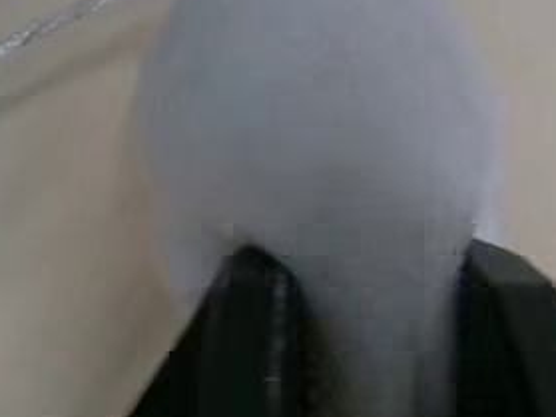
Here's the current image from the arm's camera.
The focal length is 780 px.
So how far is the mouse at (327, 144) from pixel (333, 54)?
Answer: 1 cm
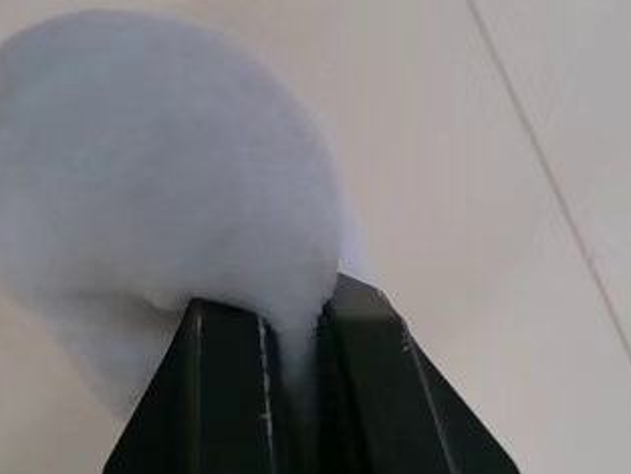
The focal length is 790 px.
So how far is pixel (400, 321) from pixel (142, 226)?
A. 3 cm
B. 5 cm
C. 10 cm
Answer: A
